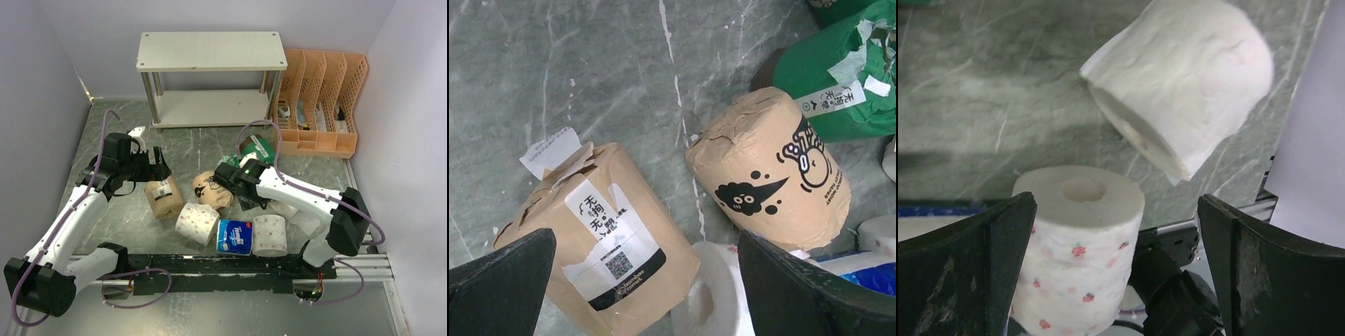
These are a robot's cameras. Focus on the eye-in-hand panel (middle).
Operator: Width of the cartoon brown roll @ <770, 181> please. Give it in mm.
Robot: It's about 104 millimeters across.
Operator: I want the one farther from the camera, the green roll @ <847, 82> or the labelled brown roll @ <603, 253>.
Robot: My answer is the green roll.
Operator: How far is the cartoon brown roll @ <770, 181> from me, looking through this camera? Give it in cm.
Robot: 26.7 centimeters or so.
